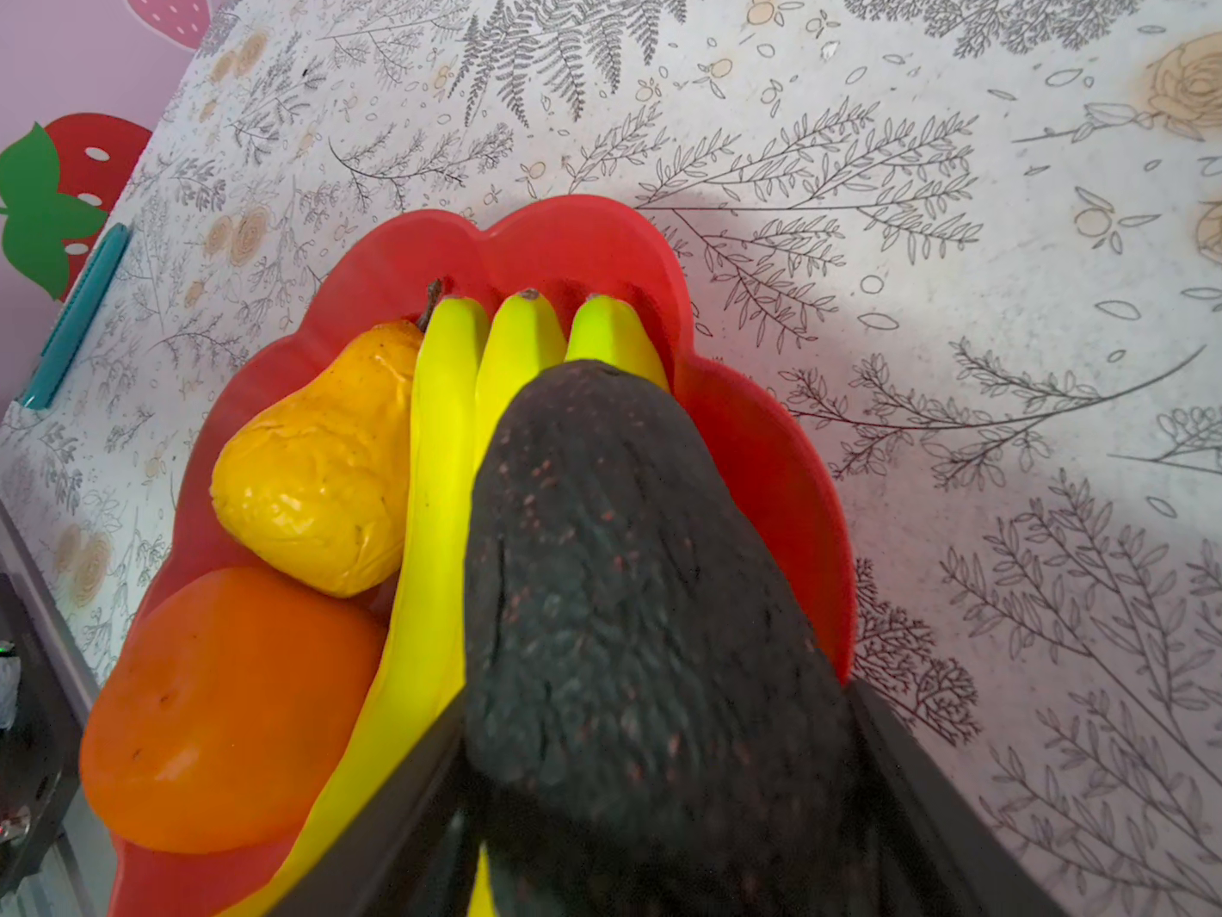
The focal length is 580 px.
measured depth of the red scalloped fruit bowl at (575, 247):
0.169 meters
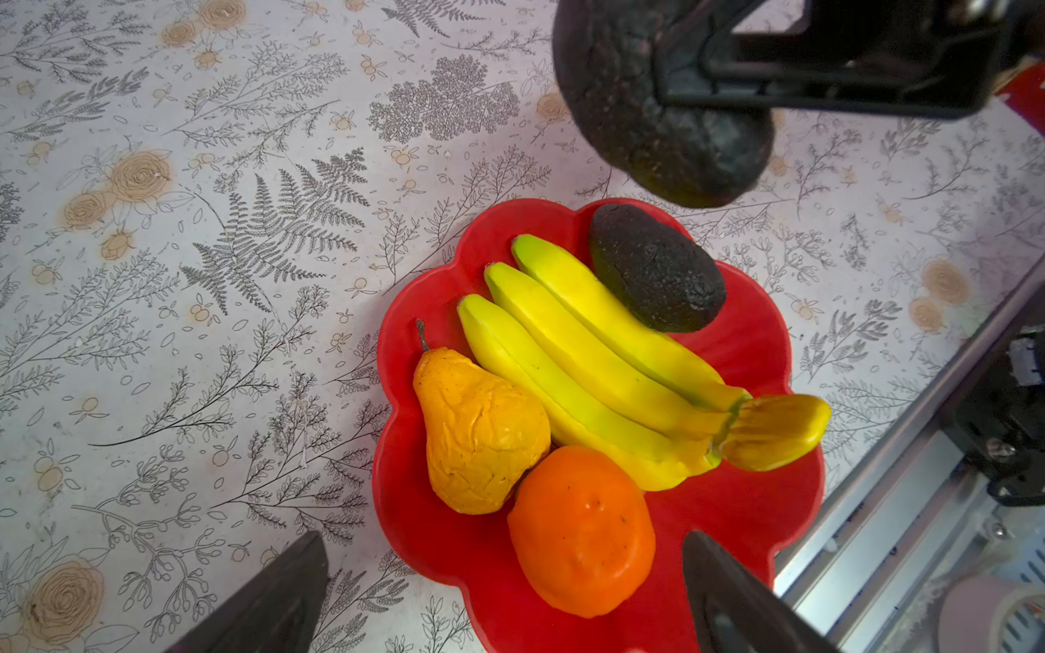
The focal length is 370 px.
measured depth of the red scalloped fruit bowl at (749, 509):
0.202 meters
